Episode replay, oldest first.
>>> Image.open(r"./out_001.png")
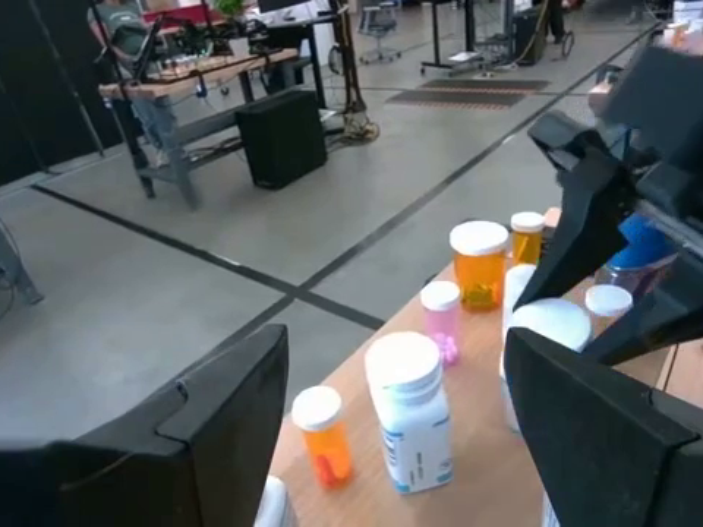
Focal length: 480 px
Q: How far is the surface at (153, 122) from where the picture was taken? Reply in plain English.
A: That's 3.03 meters.
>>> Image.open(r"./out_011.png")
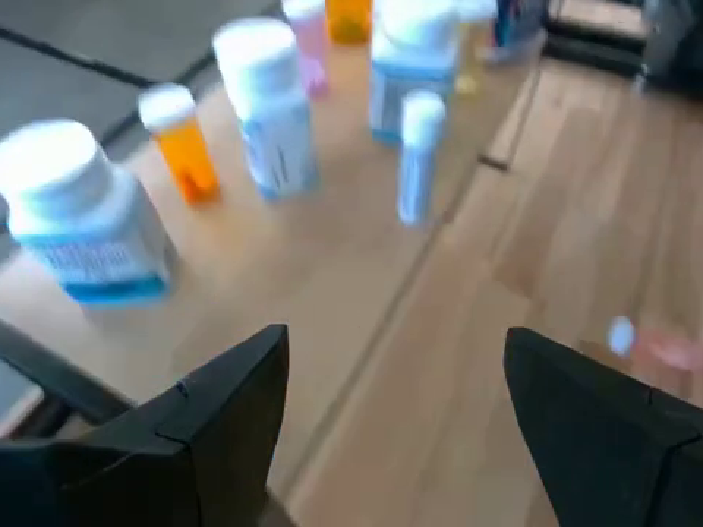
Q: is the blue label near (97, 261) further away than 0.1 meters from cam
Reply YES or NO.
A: YES
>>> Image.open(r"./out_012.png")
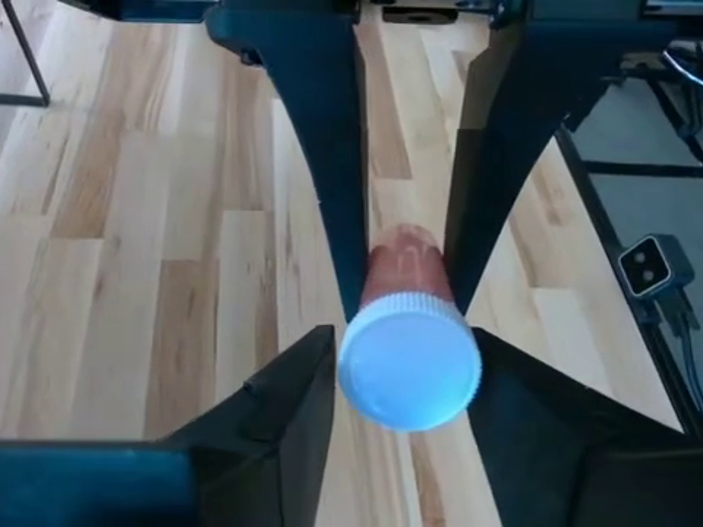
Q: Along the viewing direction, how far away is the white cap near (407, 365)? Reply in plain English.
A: 0.09 meters or so.
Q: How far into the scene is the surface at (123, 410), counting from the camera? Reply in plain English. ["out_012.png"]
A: Approximately 0.31 meters.
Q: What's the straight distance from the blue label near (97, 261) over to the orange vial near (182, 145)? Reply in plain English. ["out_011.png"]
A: Roughly 0.08 meters.
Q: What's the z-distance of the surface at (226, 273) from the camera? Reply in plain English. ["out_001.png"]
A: It's roughly 2.43 meters from the lens.
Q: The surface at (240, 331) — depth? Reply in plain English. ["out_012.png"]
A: About 0.35 meters.
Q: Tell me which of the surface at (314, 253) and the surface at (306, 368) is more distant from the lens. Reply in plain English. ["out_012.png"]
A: The surface at (314, 253) is farther.
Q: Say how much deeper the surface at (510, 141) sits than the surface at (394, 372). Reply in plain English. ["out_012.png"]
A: The surface at (510, 141) is 0.02 meters farther back.
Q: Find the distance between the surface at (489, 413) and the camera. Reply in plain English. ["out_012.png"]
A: 0.09 meters from the camera.
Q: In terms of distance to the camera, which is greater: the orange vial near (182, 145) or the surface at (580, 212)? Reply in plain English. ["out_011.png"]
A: The farther one is the surface at (580, 212).
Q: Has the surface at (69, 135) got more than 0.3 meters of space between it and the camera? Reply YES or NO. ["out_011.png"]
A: NO
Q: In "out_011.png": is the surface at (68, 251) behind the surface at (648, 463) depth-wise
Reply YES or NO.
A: YES
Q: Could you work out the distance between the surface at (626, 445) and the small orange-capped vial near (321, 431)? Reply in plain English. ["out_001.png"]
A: roughly 0.21 meters
